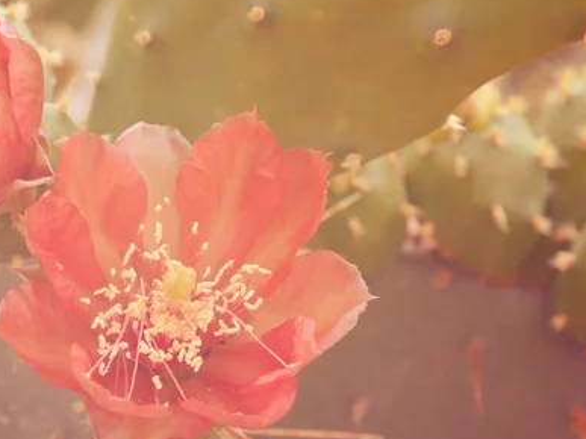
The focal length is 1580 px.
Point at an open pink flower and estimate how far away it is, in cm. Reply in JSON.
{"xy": [179, 282], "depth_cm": 26.7}
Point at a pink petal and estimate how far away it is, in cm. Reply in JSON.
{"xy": [227, 191], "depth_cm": 27.8}
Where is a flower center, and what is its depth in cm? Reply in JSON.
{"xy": [168, 312], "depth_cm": 27.3}
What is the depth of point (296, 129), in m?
0.318
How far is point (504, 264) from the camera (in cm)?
37.6
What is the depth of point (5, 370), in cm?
35.4
